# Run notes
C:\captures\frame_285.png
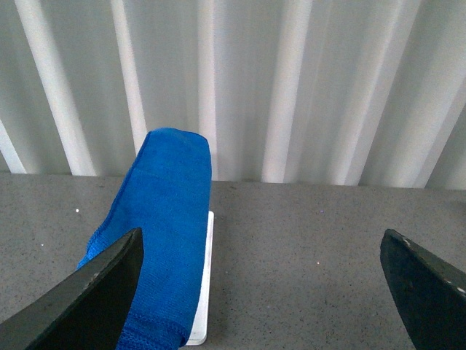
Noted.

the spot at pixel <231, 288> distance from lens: 424 mm
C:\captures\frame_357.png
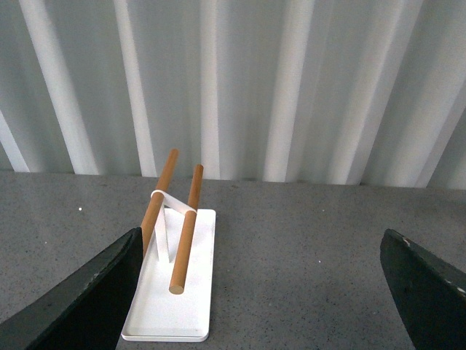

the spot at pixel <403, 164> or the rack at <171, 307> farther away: The spot at pixel <403, 164>
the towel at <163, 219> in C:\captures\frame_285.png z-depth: 318 mm
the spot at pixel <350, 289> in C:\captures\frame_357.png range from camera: 429 mm
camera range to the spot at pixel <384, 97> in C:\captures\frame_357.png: 574 mm
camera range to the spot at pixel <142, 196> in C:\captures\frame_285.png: 328 mm
